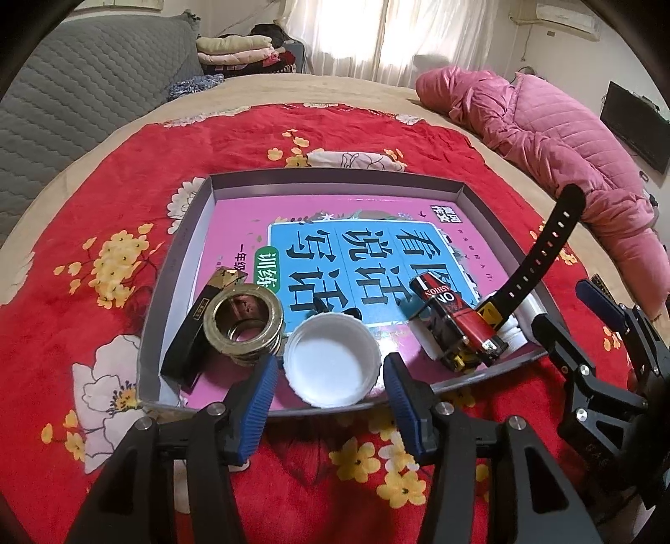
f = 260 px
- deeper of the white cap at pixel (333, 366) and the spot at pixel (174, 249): the spot at pixel (174, 249)
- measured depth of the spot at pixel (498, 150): 22.8 in
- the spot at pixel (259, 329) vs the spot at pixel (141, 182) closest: the spot at pixel (259, 329)
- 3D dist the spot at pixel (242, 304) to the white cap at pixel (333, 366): 2.4 in
